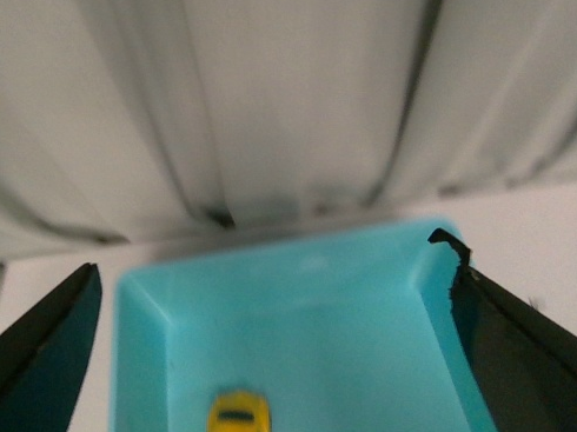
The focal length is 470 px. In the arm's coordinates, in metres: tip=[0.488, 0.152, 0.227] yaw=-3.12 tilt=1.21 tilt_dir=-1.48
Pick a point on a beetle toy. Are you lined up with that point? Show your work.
Beetle toy: pixel (239, 421)
Spot straight below the gripper: below the image
Offset right in the image ≈ -0.042 m
Offset up in the image ≈ 0.021 m
Image right, in the arm's axes = (cos(yaw), sin(yaw)) = (cos(-3.12), sin(-3.12)) = (-1.000, -0.022)
Image up, in the arm's axes = (-sin(yaw), cos(yaw)) = (0.022, -1.000)
Move = offset right × image right + offset up × image up = -0.042 × (-1.000, -0.022) + 0.021 × (0.022, -1.000) = (0.042, -0.020) m
Goal = tip + move = (0.488, 0.152) + (0.042, -0.020) = (0.530, 0.132) m
Distance to move = √(0.042² + (-0.020)²) = 0.047 m
Lined up (within 0.02 m)? 0.047 ≥ 0.02, so no
